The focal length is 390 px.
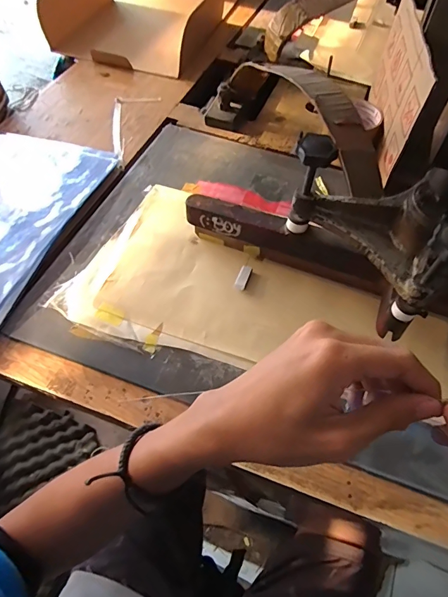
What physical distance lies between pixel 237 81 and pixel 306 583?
2.182ft

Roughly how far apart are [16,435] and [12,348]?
895mm

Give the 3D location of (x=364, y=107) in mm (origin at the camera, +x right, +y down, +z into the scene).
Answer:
(217, -295, 588)

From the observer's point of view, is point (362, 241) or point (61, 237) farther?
point (61, 237)

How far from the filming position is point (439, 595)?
0.928 metres

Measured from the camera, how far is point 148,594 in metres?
0.491

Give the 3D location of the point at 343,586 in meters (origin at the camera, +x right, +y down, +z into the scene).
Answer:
(0.130, 0.313, 0.410)

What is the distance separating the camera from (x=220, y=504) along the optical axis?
108.2 cm

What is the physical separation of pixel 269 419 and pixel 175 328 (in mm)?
217

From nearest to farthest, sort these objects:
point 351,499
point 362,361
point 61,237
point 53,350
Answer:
point 362,361, point 351,499, point 53,350, point 61,237

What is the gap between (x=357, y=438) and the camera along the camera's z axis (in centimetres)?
20.1

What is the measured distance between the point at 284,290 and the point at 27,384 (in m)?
0.277

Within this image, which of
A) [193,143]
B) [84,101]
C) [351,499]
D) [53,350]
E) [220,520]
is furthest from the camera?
[220,520]

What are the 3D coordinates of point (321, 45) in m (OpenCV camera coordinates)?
(0.198, -0.514, 0.778)

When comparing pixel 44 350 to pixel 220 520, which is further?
pixel 220 520

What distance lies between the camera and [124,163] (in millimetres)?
563

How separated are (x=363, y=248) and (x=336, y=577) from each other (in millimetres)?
357

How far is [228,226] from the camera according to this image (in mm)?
429

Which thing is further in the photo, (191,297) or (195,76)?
(195,76)

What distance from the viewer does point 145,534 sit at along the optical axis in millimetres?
514

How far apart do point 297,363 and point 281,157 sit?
44.6 cm

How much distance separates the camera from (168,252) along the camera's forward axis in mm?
465

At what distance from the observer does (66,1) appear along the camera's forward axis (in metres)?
0.761
